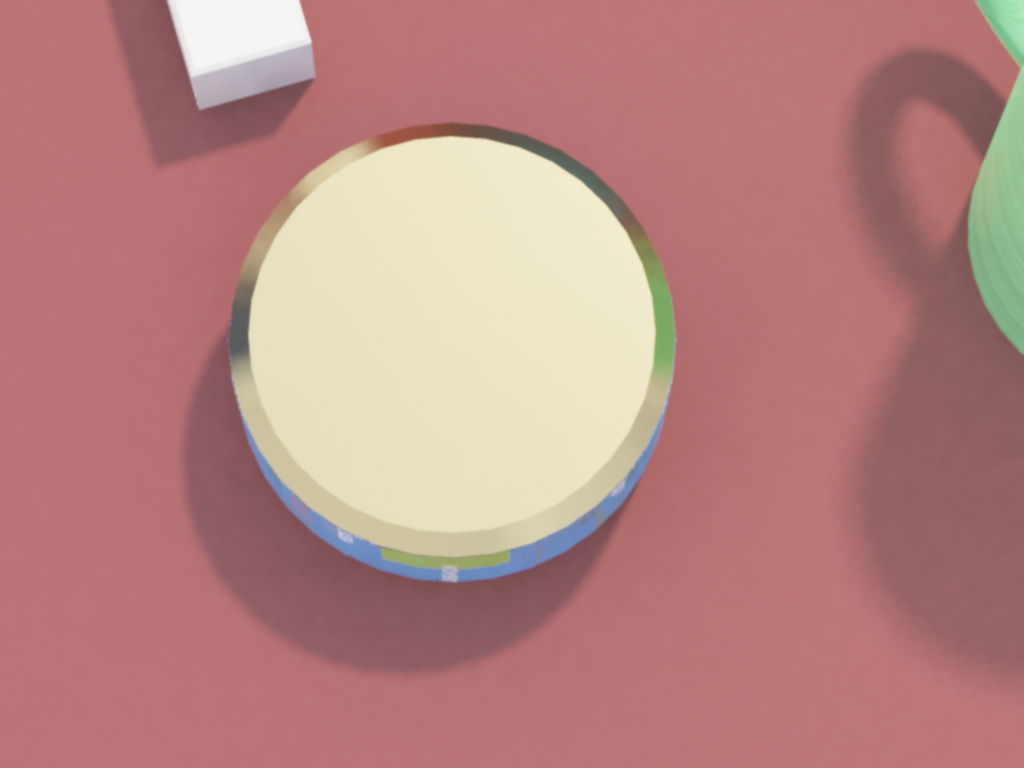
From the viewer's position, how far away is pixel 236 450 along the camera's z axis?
888 mm

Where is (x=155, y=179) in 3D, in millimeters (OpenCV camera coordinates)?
(-71, -41, 900)

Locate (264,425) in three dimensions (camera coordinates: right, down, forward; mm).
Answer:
(-47, 8, 854)

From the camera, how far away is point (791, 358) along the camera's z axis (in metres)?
0.89

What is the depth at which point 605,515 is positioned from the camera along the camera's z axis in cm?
87.5

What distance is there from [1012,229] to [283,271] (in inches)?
5.43

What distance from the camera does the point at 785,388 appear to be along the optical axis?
2.924 feet

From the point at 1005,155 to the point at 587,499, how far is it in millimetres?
102

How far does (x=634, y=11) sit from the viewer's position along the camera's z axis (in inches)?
35.74

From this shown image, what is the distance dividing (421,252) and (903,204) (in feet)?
0.34

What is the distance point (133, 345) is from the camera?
0.89 m

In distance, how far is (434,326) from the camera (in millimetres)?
858

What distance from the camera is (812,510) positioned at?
2.907 ft

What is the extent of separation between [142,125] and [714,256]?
0.384ft

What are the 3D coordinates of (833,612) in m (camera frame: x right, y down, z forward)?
(0.063, 0.045, 0.882)

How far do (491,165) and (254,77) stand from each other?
0.06 meters

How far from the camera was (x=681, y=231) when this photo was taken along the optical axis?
898 millimetres

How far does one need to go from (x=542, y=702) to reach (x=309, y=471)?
0.07m
